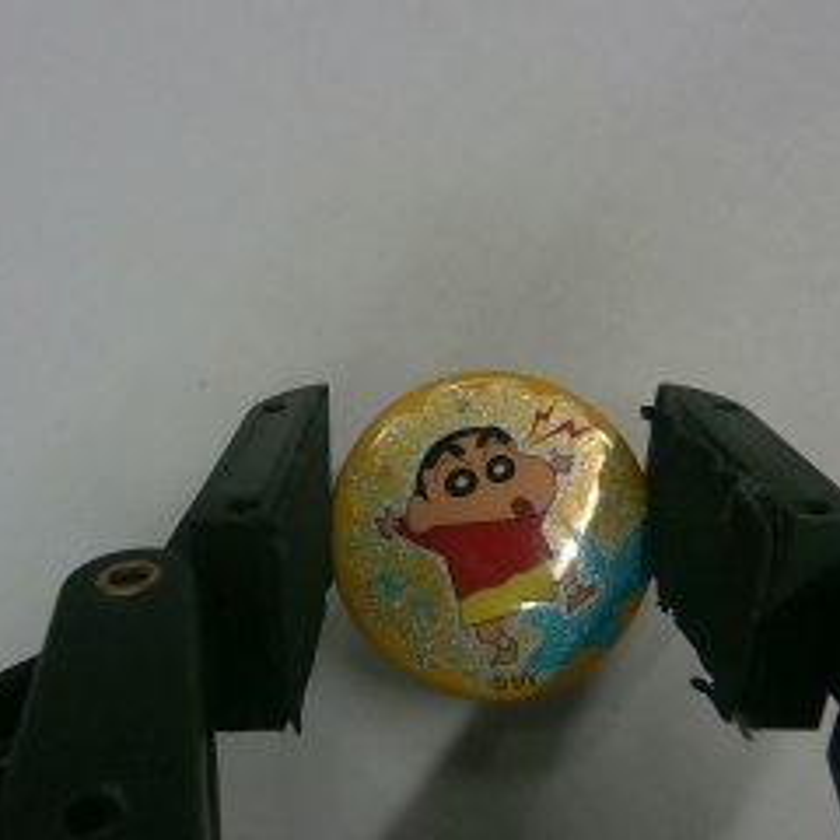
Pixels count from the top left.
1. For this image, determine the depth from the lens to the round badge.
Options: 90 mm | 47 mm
90 mm
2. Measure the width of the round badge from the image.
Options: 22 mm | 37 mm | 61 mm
37 mm
